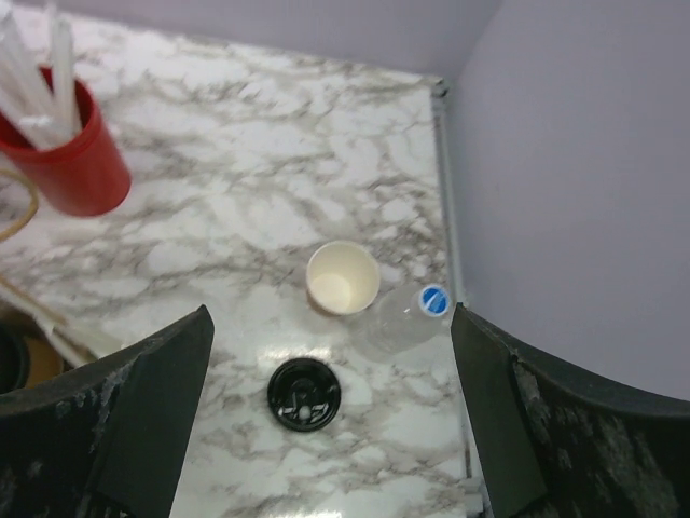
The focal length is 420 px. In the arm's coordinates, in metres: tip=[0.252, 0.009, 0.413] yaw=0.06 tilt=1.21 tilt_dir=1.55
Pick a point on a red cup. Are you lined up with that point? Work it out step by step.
Red cup: pixel (82, 177)
Spot straight below the gripper: (272, 382)
Gap right in the image ≈ -0.224 m
Gap up in the image ≈ 0.213 m
Image right, in the arm's axes = (cos(yaw), sin(yaw)) = (cos(0.06), sin(0.06)) = (0.998, 0.060)
Image up, in the arm's axes = (-sin(yaw), cos(yaw)) = (-0.060, 0.998)
Move = gap right * image right + gap up * image up = -0.224 * (0.998, 0.060) + 0.213 * (-0.060, 0.998) = (-0.236, 0.199) m
New position = tip + move = (0.252, 0.009) + (-0.236, 0.199) = (0.016, 0.208) m
Length of the move = sqrt((-0.236)^2 + 0.199^2) = 0.309 m
Lined up (within 0.02 m)? 0.309 >= 0.02, so no
